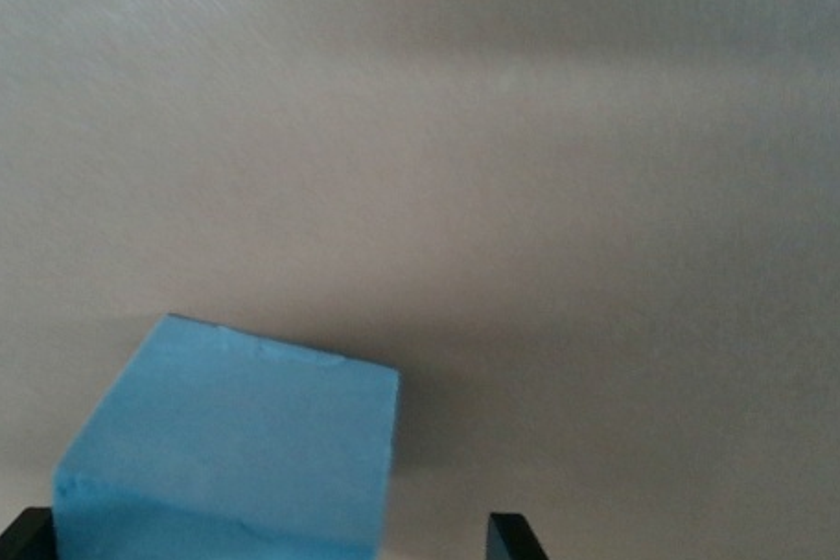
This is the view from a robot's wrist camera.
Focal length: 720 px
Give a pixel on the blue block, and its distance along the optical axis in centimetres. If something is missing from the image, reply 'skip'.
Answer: [229, 525], 12.3 centimeters
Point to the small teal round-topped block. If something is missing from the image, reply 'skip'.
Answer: skip
